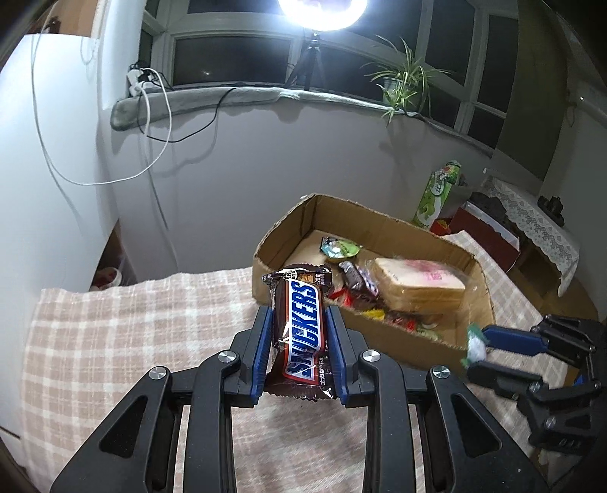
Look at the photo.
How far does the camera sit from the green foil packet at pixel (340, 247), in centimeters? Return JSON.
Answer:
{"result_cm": 28.3}
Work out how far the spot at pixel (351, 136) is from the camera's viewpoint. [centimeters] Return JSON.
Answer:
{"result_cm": 60.1}
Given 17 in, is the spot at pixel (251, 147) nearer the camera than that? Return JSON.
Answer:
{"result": false}
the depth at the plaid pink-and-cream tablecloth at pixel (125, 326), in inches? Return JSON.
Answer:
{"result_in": 7.2}
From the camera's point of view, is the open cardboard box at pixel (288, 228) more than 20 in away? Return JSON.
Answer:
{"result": false}
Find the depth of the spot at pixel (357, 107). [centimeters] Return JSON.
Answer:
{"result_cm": 54.4}
